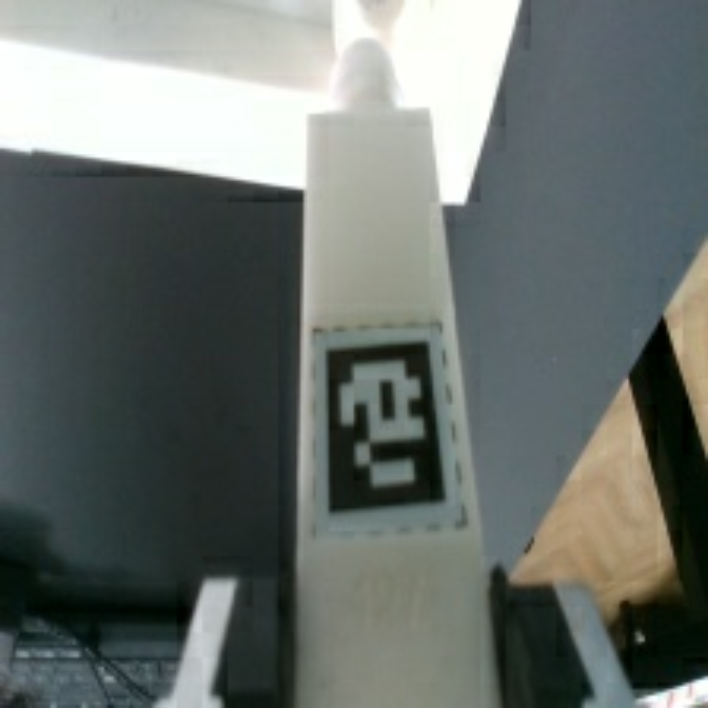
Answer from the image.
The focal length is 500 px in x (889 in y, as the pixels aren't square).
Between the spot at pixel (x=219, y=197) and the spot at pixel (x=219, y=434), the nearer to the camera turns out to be the spot at pixel (x=219, y=197).
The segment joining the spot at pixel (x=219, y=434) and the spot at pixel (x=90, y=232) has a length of 11.7 cm.
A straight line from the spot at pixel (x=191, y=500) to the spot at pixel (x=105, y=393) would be 8.8 cm long.
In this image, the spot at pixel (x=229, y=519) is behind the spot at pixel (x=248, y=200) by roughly 14.8 cm.
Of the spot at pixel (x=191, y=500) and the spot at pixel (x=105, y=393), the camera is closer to the spot at pixel (x=105, y=393).
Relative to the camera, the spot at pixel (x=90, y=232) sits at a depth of 24.8 cm.
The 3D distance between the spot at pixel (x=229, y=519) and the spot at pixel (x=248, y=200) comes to 19.4 cm.
